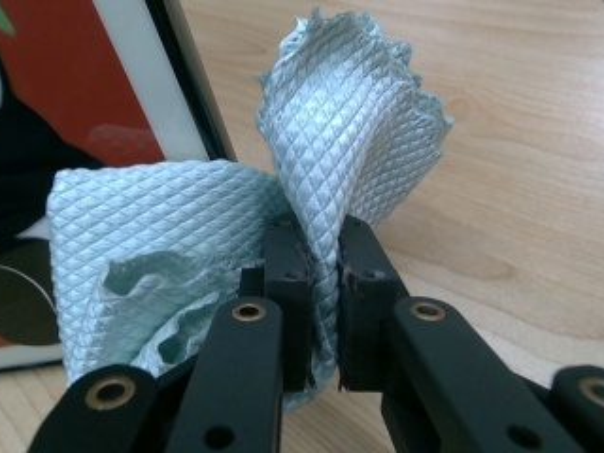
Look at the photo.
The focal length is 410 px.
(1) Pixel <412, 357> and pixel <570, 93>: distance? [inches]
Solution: 6.0 in
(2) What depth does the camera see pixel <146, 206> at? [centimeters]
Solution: 8.2 cm
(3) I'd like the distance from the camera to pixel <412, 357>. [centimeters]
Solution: 6.4 cm
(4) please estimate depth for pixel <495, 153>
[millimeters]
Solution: 157 mm
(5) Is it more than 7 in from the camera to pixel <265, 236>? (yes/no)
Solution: no
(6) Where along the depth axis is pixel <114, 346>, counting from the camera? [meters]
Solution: 0.087 m
